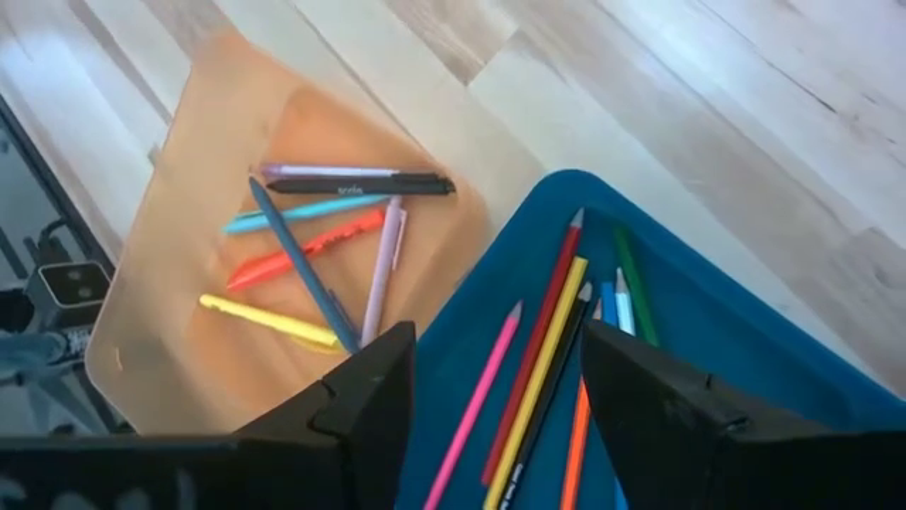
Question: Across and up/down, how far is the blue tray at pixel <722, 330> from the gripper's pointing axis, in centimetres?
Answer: right 13 centimetres / down 6 centimetres

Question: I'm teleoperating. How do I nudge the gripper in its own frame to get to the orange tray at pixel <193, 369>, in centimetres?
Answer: left 22 centimetres / down 16 centimetres / forward 22 centimetres

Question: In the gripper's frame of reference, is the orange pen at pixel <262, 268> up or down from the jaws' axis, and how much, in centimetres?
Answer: down 7 centimetres

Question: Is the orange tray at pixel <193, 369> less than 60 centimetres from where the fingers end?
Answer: yes

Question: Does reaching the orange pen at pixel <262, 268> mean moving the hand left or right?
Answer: left

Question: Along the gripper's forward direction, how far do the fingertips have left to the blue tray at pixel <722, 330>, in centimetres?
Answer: approximately 11 centimetres

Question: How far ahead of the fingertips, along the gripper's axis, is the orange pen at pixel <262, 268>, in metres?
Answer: approximately 0.21 metres

